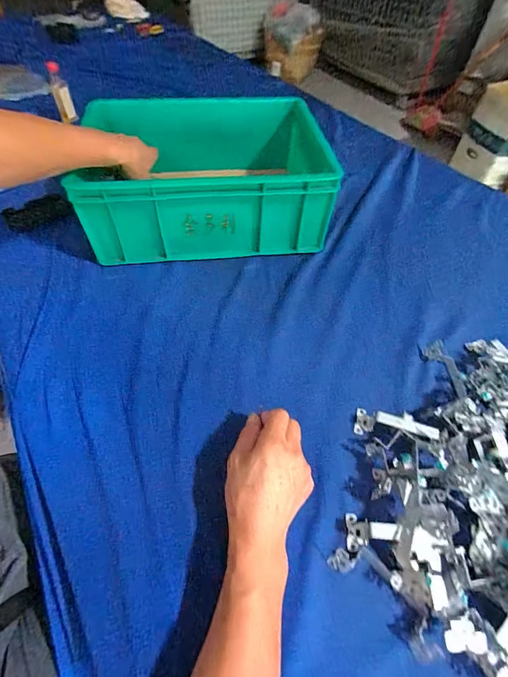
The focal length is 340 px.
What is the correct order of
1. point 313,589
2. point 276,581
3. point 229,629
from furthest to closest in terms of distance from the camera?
point 313,589 → point 276,581 → point 229,629

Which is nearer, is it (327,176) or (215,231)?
(327,176)

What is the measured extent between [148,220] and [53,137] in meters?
0.160

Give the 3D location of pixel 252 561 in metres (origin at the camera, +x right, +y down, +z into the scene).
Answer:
(-0.001, 0.189, 0.290)

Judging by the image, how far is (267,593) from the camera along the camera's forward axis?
286 mm

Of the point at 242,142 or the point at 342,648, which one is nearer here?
the point at 342,648

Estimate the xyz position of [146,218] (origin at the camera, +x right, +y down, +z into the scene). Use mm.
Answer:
(-166, -185, 526)

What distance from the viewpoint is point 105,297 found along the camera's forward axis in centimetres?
55.4

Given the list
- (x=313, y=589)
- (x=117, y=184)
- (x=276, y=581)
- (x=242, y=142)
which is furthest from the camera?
(x=242, y=142)

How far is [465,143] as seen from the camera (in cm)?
185.2

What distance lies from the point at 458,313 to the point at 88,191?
578mm

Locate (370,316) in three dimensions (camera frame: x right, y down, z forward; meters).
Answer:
(0.185, -0.034, 0.542)

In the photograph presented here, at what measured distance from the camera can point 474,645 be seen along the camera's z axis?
0.284 m

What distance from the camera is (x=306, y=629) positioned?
12.58 inches

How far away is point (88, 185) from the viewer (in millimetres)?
459

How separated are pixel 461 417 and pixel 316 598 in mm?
254

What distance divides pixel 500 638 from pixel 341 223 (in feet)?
1.967

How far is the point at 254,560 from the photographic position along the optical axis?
291 mm

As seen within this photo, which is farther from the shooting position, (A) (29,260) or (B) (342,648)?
(A) (29,260)

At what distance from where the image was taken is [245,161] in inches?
30.77

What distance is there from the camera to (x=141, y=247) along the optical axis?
56.9cm

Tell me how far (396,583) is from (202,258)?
0.514m

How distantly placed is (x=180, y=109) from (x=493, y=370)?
2.246 ft
